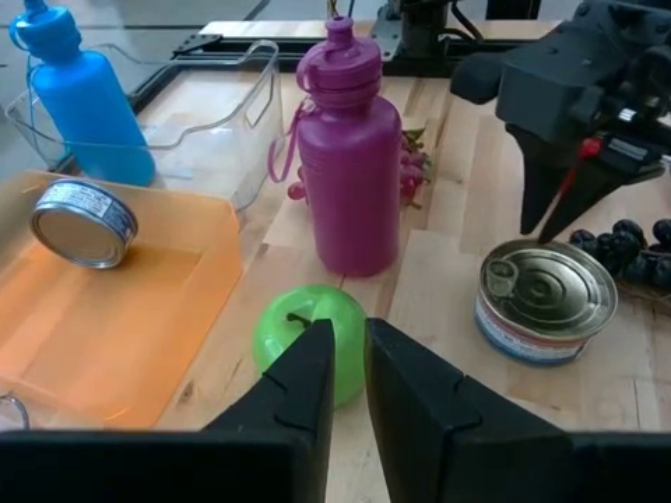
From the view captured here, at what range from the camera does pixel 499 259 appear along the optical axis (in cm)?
32.3

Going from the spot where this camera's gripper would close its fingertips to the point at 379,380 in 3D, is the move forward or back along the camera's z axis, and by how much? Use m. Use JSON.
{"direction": "back", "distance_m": 0.019}

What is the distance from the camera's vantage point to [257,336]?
28.3 centimetres

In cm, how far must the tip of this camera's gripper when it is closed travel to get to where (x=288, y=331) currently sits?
16.9

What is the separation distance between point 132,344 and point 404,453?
13.23 inches

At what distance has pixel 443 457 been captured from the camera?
6.2cm

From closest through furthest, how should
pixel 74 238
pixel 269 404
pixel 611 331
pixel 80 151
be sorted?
pixel 269 404 < pixel 611 331 < pixel 74 238 < pixel 80 151

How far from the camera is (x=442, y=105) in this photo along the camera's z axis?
1.837ft

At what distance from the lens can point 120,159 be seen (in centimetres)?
46.1

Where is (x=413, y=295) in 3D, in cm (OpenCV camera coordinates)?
(6.2, 3.6, 37.0)

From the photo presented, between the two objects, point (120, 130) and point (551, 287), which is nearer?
point (551, 287)

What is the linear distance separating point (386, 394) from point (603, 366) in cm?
29.2

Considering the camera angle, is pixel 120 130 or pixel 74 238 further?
pixel 120 130

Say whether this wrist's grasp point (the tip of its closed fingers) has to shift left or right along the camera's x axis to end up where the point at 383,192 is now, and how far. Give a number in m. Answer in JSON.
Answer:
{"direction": "right", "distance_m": 0.030}

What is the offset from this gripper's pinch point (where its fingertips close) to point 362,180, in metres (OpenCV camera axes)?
(0.015, -0.068, 0.201)

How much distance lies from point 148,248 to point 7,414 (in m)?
0.18

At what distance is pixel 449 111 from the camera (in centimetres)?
55.1

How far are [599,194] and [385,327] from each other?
9.60 inches

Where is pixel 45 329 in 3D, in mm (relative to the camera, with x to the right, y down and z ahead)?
(-252, 67, 375)

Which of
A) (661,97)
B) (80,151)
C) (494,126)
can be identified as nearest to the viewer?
(661,97)

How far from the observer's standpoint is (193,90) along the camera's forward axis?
647 millimetres

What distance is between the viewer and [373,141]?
29.4 cm

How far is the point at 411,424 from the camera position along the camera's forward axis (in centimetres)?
7.3

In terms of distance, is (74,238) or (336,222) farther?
(74,238)

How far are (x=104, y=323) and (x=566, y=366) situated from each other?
0.36m

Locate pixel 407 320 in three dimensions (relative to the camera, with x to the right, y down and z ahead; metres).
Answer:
(0.055, 0.053, 0.354)

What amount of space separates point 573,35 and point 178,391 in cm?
33.6
